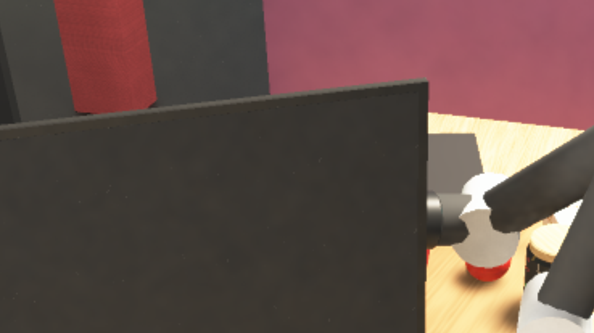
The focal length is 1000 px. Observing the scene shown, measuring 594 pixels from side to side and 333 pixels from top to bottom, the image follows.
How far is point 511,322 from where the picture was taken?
1.296 m

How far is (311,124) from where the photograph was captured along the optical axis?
837mm

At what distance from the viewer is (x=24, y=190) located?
81.4cm

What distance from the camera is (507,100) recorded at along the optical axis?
182.4 centimetres

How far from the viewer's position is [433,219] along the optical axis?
3.653 feet

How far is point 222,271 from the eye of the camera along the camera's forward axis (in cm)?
88.3
